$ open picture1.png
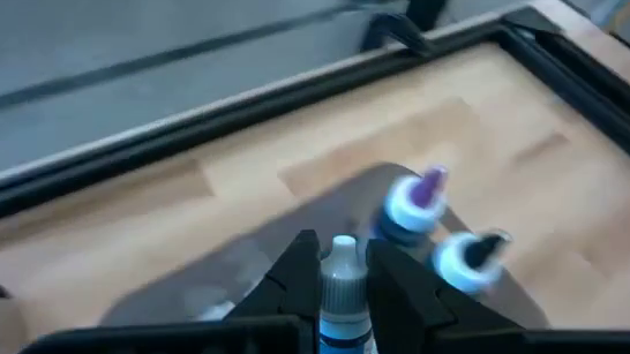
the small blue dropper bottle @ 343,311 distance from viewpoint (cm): 8.7
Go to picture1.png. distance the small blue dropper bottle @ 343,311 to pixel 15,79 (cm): 184.0
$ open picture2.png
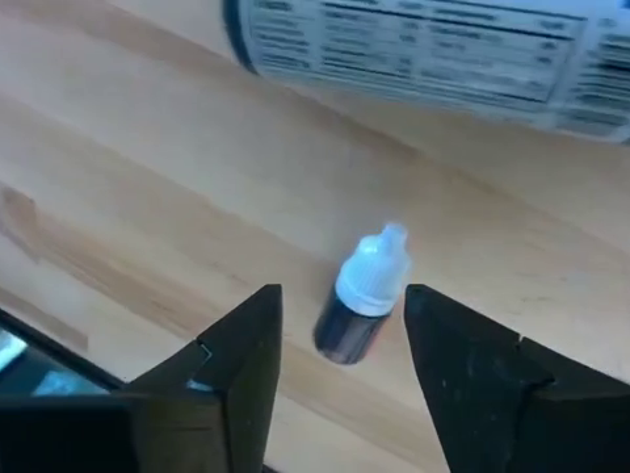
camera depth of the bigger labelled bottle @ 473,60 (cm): 6.0
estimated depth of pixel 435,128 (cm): 10.0
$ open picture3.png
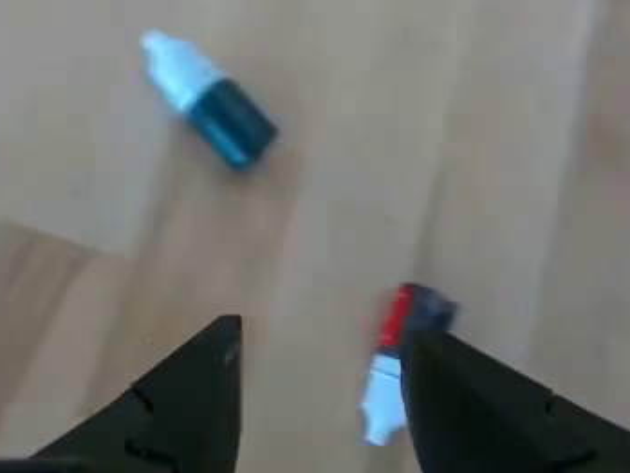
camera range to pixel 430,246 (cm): 19.7
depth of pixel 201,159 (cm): 18.1
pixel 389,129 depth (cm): 19.9
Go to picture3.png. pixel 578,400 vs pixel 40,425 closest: pixel 40,425
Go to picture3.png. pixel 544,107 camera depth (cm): 21.6
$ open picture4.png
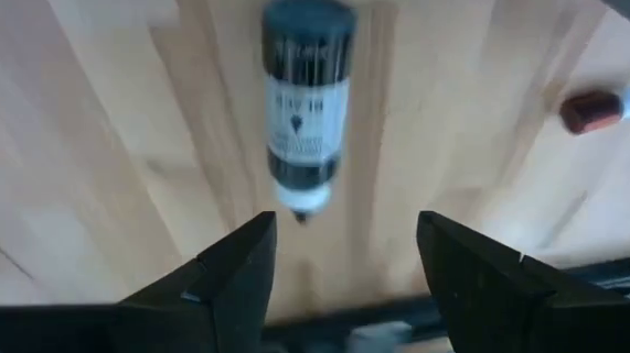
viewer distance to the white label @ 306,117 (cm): 14.0
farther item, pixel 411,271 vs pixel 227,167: pixel 411,271
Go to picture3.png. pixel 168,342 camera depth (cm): 17.1
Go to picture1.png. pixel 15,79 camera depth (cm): 144.8
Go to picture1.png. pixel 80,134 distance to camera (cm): 134.1
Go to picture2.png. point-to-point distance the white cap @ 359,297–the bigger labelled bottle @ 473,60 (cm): 6.7
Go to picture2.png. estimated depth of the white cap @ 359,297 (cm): 11.2
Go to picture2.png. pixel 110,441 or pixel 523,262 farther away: pixel 523,262
